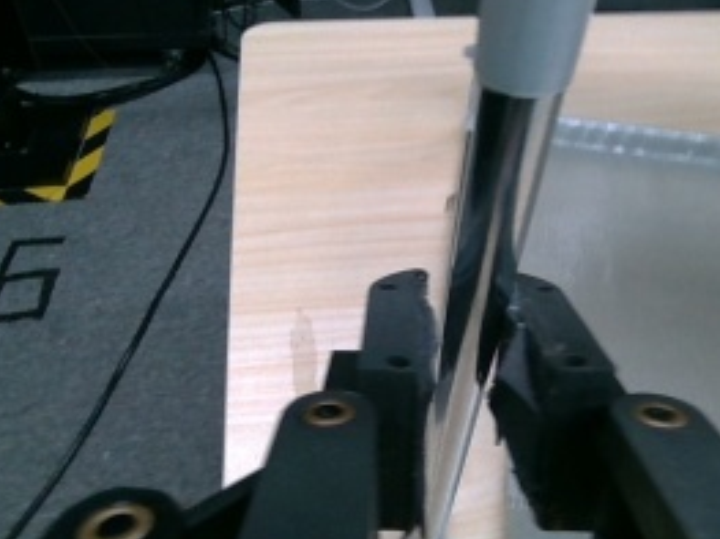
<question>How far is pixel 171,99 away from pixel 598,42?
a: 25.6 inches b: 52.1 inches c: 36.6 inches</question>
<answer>b</answer>
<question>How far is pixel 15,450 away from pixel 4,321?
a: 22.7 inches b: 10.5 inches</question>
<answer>b</answer>
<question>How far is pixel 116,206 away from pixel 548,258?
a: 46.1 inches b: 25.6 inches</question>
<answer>a</answer>
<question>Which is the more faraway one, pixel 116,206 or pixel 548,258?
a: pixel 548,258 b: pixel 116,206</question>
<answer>b</answer>
